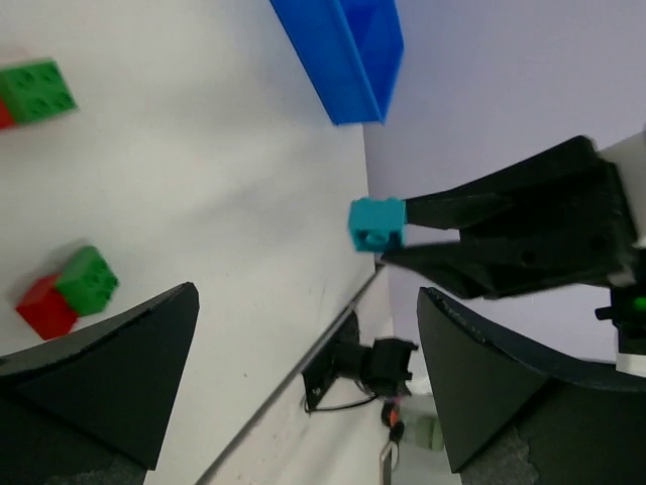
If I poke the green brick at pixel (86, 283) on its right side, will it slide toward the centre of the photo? No
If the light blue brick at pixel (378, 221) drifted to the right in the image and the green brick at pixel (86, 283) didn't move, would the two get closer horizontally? No
